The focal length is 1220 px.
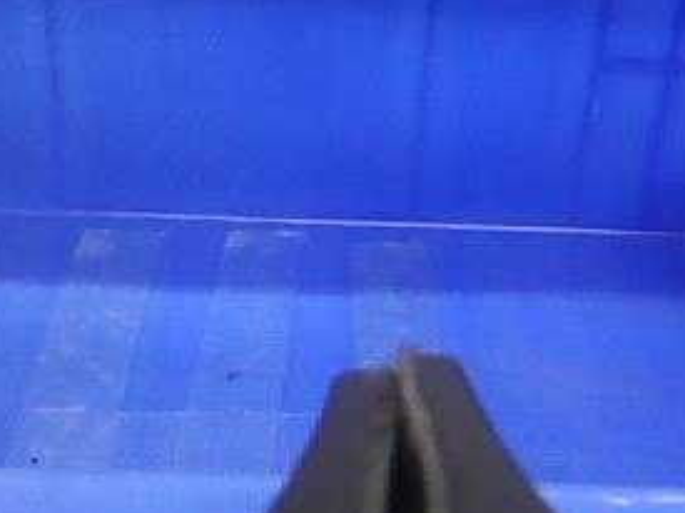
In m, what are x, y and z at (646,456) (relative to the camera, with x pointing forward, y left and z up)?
(0.382, -0.094, -0.061)

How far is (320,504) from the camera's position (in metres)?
0.090

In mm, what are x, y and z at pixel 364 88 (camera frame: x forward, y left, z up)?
(443, -8, 61)

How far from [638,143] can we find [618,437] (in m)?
0.121

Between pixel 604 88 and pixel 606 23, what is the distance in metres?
0.026

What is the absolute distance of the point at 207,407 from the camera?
15.56 inches

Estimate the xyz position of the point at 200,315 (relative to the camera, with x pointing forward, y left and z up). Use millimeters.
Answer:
(430, 49, -20)

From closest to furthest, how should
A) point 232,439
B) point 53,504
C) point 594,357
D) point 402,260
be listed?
point 53,504 → point 232,439 → point 594,357 → point 402,260

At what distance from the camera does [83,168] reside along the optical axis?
0.463m

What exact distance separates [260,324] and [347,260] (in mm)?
48

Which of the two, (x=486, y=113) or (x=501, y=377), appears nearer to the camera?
(x=501, y=377)

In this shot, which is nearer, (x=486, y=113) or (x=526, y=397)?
(x=526, y=397)

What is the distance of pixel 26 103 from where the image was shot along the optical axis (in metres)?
0.448

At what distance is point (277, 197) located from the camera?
1.541 feet

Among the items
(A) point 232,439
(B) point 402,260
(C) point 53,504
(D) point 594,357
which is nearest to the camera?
(C) point 53,504

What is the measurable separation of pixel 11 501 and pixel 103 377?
25.1 cm

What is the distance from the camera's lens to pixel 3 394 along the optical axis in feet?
1.301

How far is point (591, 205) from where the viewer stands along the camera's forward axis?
18.48 inches

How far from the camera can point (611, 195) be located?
46.6cm

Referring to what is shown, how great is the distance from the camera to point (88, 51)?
0.436m

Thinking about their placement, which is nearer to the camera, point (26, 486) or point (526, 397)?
point (26, 486)

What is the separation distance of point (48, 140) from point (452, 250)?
15.6cm

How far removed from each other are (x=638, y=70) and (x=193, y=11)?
0.163 m
